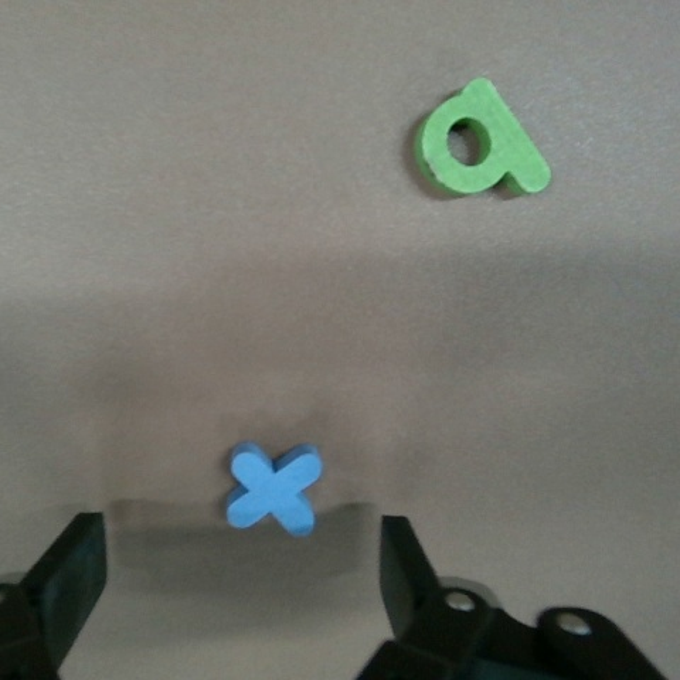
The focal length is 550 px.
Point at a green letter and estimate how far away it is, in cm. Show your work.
Location: (509, 155)
Edge pixels: (438, 183), (520, 126)
Apparent span = sqrt((520 - 438)^2 + (183 - 126)^2) = 100 px
Actual span ≈ 2.4 cm
Distance from the camera = focal length * actual span / apparent span = 550 * 2.4 / 100 = 13.2 cm
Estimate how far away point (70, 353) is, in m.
0.146
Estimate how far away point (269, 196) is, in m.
0.140
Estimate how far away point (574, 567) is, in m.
0.162
